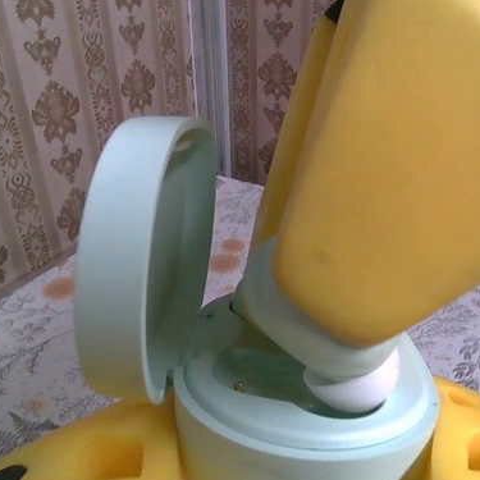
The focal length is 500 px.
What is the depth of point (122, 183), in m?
0.054
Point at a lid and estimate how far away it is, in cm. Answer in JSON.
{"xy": [145, 234], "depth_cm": 5.3}
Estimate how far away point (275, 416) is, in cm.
6.0
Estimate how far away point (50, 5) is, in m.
0.546
